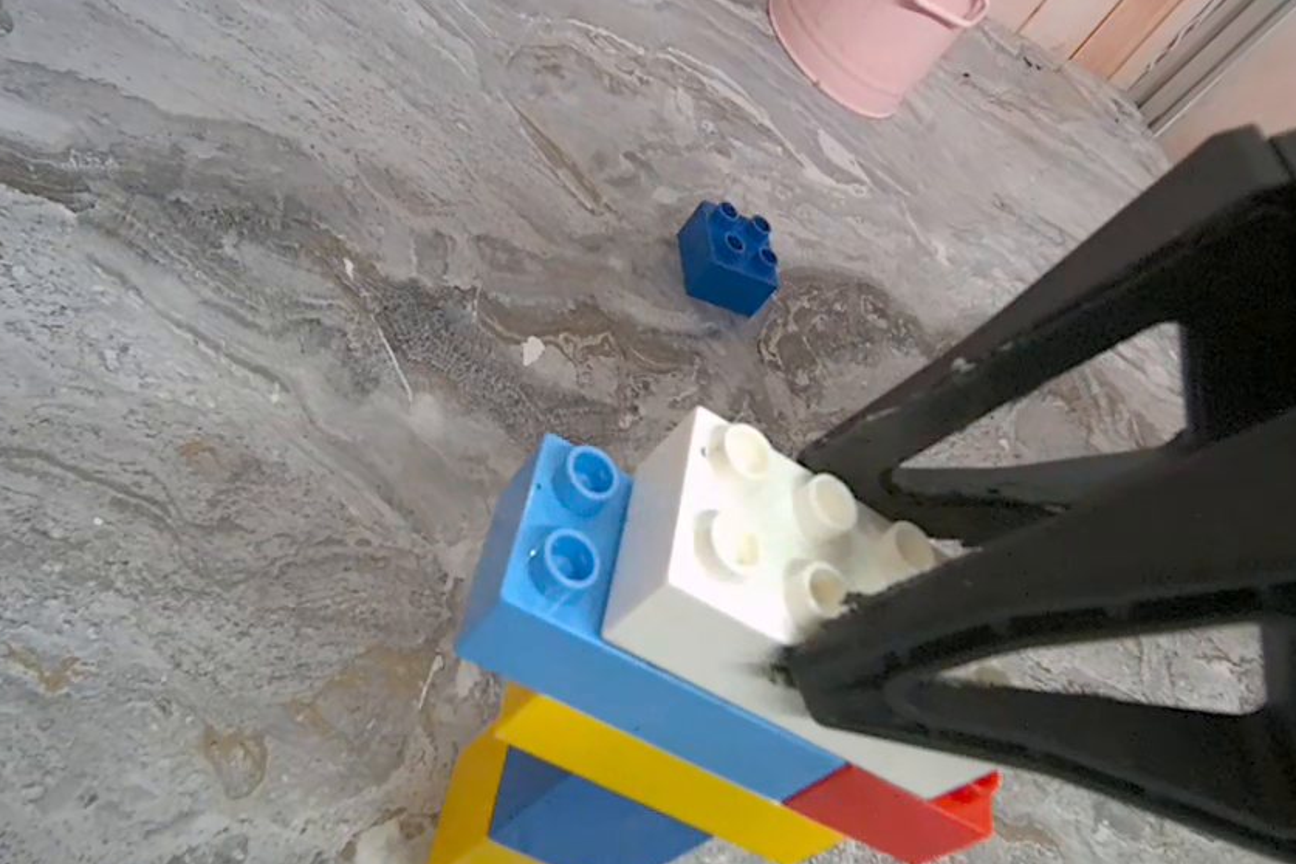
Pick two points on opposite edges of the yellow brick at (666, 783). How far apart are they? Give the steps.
True span ≈ 5.7 cm
Edge pixels: (505, 711), (818, 852)
Span in the image = √((818 - 505)² + (852 - 711)²) = 343 px
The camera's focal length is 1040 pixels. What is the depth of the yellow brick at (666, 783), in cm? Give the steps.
Depth = focal length · true span / span in the image = 1040 · 5.7 / 343 = 17.3 cm
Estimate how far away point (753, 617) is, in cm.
13.5
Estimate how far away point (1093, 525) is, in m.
0.110
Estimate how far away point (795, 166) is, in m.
0.477
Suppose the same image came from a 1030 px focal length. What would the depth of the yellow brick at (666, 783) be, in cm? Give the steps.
Depth = focal length · true span / span in the image = 1030 · 5.7 / 343 = 17.1 cm
